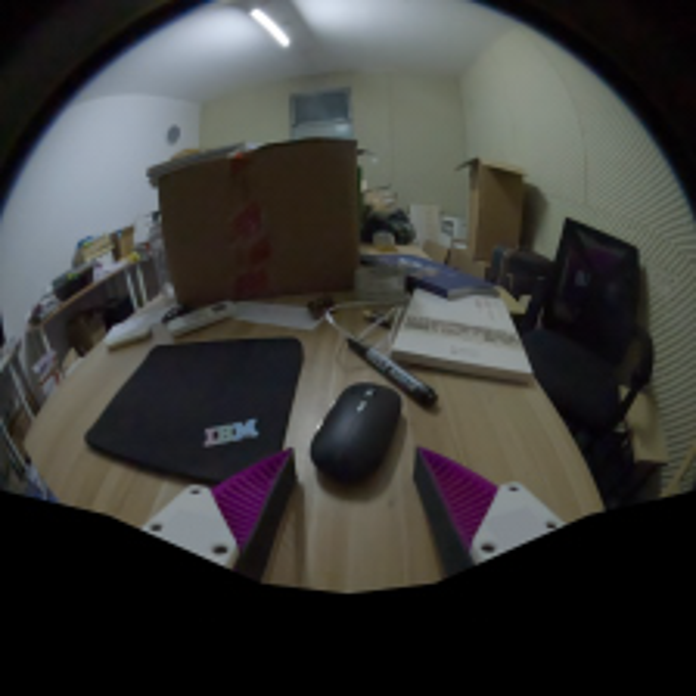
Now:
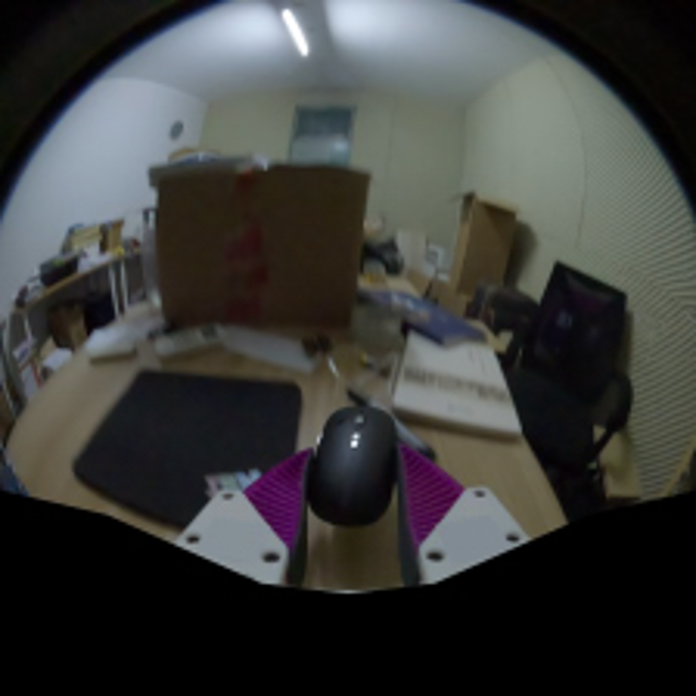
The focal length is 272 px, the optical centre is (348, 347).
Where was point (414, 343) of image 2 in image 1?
[419, 297]
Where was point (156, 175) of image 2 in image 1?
[155, 174]
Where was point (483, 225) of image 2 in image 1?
[492, 190]
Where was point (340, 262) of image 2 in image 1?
[338, 227]
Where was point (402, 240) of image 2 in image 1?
[415, 214]
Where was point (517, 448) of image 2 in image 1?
[529, 391]
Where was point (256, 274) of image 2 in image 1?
[259, 249]
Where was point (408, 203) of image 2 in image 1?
[417, 177]
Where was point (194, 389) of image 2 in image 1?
[202, 356]
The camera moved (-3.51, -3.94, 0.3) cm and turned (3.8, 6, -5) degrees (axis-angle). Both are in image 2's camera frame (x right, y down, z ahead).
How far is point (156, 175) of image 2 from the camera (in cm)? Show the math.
In image 1: (155, 174)
Lens distortion: too large to triangulate
Depth: about 36.1 cm
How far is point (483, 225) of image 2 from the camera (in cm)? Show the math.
In image 1: (492, 190)
Lens distortion: too large to triangulate
Depth: about 164.0 cm
